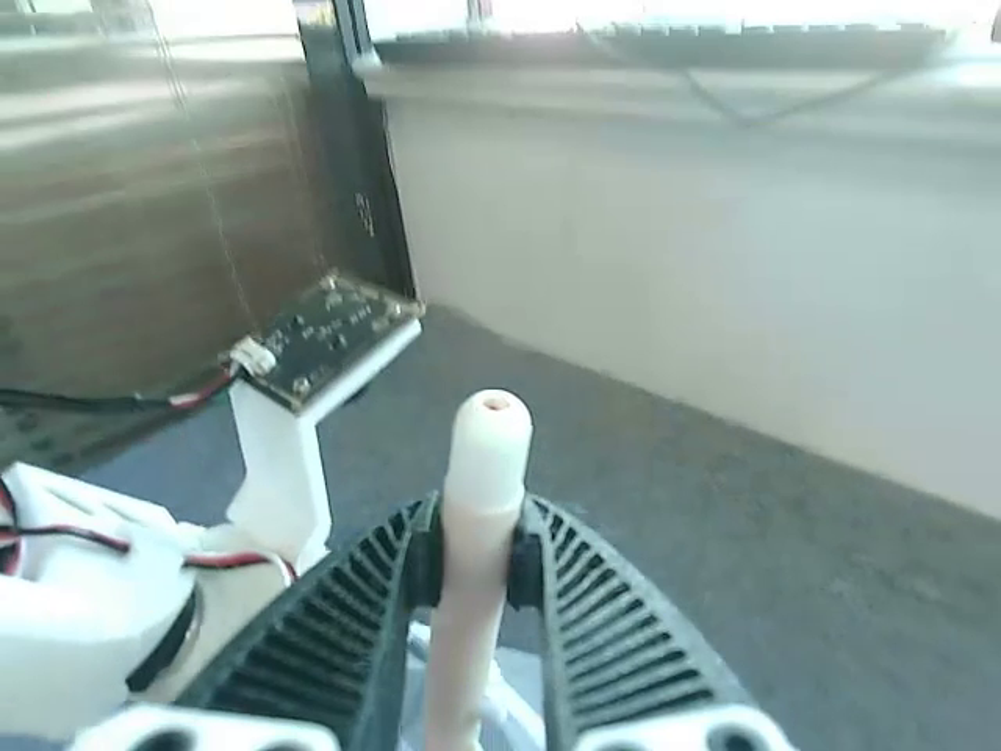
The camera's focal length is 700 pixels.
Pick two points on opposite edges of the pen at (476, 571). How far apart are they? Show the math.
Actual size ≈ 1.2 cm
Edge pixels: (444, 567), (508, 575)
Apparent size = √((508 − 444)² + (575 − 567)²) = 64 px
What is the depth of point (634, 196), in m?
0.576
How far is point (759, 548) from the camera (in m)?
0.468
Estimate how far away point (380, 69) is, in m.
0.709
